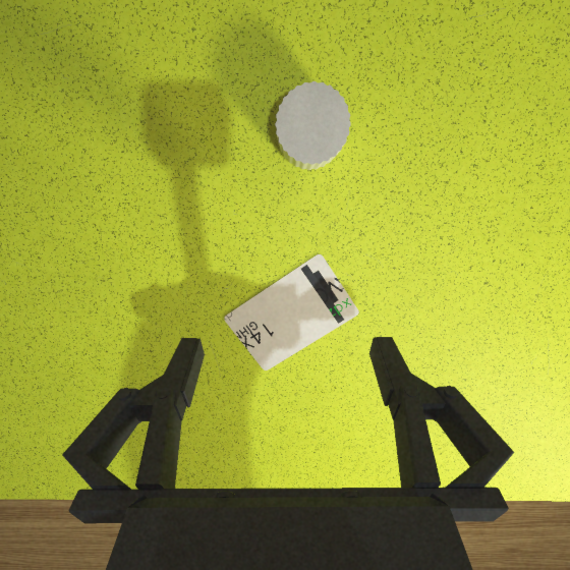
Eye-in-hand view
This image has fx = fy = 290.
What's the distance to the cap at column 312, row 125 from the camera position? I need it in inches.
6.4
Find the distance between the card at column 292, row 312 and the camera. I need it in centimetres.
21.6
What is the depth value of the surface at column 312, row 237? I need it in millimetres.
202
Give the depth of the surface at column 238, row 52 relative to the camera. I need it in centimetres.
17.6
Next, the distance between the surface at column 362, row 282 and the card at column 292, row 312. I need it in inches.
2.2
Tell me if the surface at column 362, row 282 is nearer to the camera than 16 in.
Yes.
